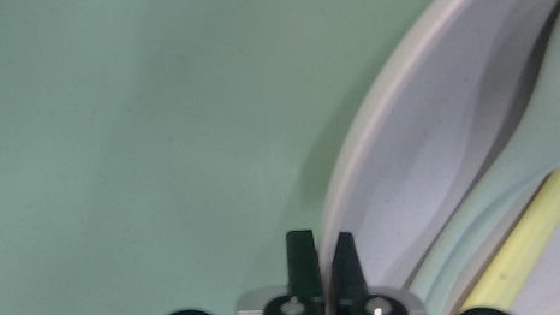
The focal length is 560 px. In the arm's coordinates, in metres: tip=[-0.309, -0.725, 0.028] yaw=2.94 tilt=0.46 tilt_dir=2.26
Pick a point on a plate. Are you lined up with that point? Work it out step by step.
Plate: at (442, 106)
Spot straight below the gripper: (286, 214)
Gap right in the image ≈ 0.047 m
Gap up in the image ≈ 0.034 m
Image right, in the arm's axes = (cos(yaw), sin(yaw)) = (cos(2.94), sin(2.94)) = (-0.980, 0.200)
Image up, in the arm's axes = (-sin(yaw), cos(yaw)) = (-0.200, -0.980)
Move = gap right * image right + gap up * image up = 0.047 * (-0.980, 0.200) + 0.034 * (-0.200, -0.980) = (-0.053, -0.024) m
Goal = tip + move = (-0.309, -0.725) + (-0.053, -0.024) = (-0.362, -0.749) m
Length of the move = sqrt((-0.053)^2 + (-0.024)^2) = 0.058 m
Lined up (within 0.02 m)? 0.058 >= 0.02, so no
